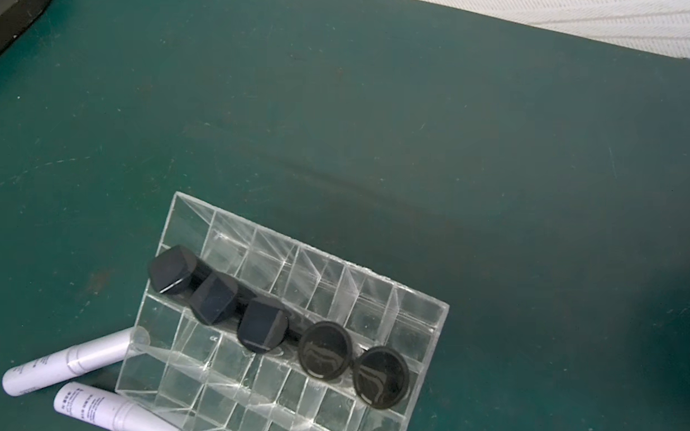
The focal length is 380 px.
Prompt: Depth estimate for point (292, 425), please. [m] Answer in JSON.
Response: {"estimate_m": 0.212}

Prompt: Checking: how far is point (29, 321) from my camera right now, in m? Answer in JSON.
Response: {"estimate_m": 0.266}

Prompt: What is the distance between the camera and point (611, 56), in m? Answer in JSON.
Response: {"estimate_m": 0.288}

Prompt: Report the depth value at point (78, 81). [m] Answer in JSON.
Response: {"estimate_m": 0.357}

Prompt: depth from camera for point (576, 188)
[m] Answer in JSON.
Response: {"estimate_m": 0.248}

